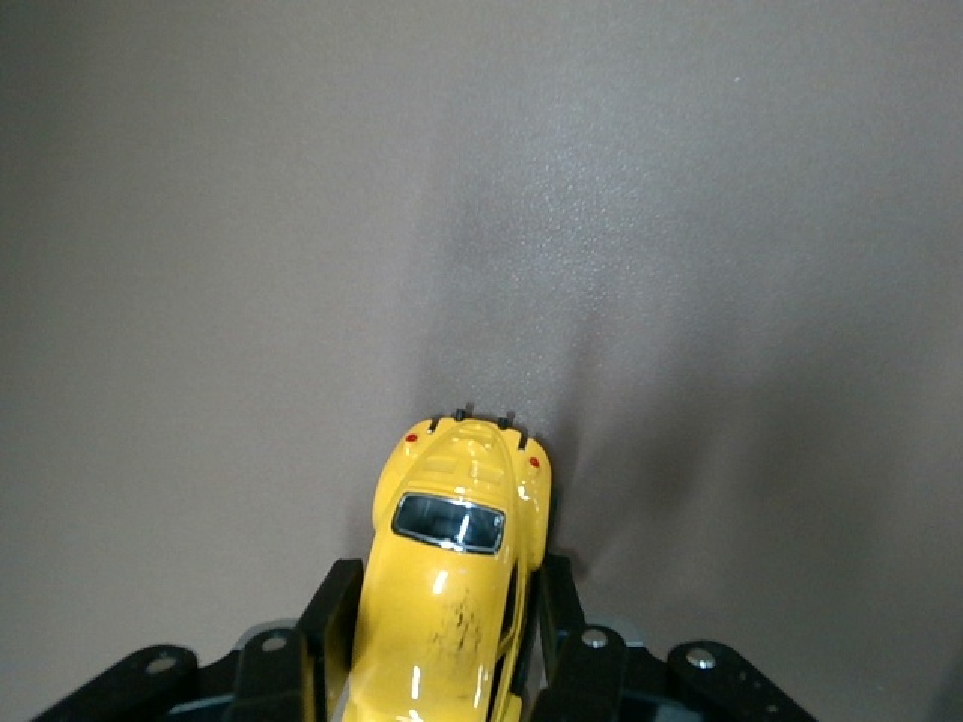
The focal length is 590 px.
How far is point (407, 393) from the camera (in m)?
0.171
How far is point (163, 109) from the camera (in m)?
0.182
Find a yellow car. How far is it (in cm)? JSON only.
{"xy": [459, 515], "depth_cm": 13.9}
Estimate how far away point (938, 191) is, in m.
0.140
